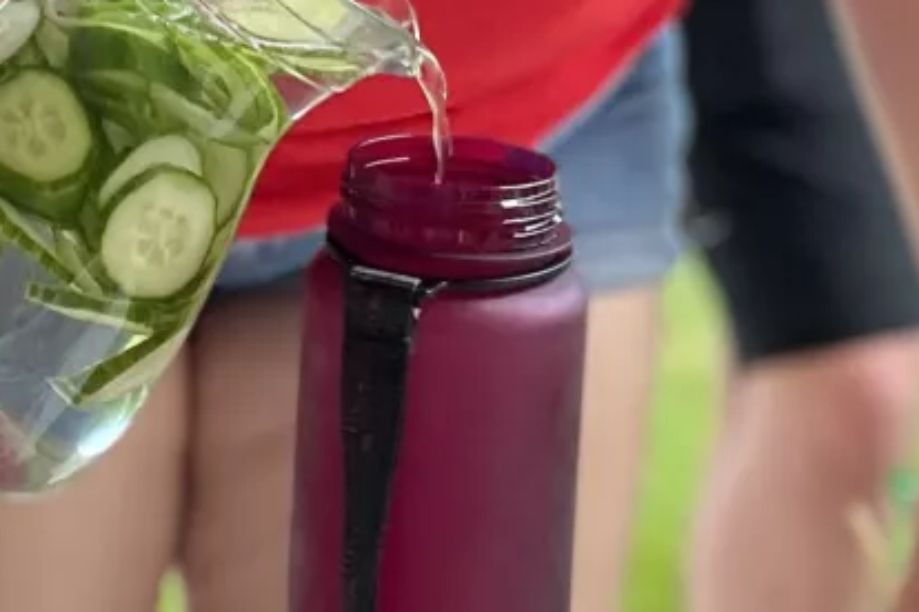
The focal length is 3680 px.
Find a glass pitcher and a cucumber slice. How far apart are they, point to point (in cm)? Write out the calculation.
Glass pitcher: at (65, 162), depth ≈ 108.4 cm
Cucumber slice: at (36, 143), depth ≈ 108.7 cm
Difference across the image ≈ 1.1 cm
Depth difference = 108.7 − 108.4 = 0.3 cm
Total distance = √(difference across the image² + depth difference²) = √(1.1² + 0.3²) = 1.1 cm
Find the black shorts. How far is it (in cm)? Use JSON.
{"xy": [786, 147], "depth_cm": 218.3}
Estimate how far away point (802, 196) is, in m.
2.175
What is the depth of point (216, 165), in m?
1.101
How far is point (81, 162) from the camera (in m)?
1.084
